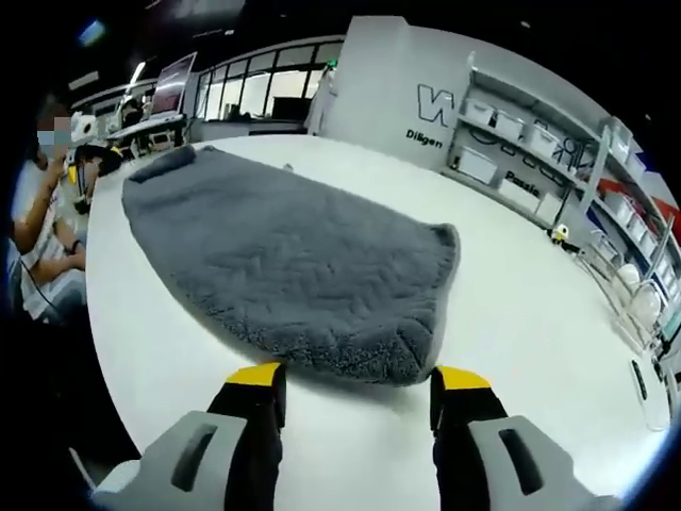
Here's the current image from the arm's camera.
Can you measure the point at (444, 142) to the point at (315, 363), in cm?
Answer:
279.6 cm
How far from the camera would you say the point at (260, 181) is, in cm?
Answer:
33.8 cm
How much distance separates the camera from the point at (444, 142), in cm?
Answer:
220.7 cm
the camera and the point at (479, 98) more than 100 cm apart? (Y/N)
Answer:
Y
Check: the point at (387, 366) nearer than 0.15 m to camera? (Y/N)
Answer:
Y
